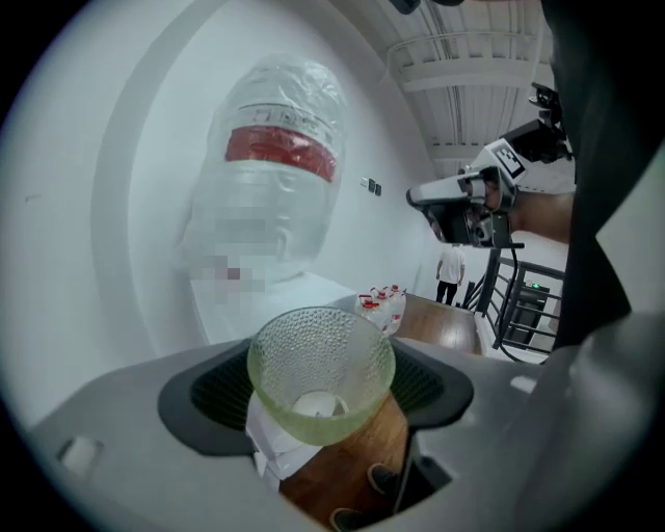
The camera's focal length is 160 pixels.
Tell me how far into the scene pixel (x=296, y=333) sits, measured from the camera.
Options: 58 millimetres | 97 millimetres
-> 97 millimetres
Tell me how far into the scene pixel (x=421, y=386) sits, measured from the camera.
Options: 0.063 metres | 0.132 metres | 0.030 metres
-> 0.063 metres
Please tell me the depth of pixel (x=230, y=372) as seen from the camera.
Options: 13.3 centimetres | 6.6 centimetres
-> 6.6 centimetres
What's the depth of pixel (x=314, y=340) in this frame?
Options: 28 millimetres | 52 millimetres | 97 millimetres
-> 97 millimetres
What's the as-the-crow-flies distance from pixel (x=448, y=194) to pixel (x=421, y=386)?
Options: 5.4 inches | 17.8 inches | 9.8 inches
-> 9.8 inches
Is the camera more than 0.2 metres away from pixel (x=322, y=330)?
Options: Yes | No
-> No
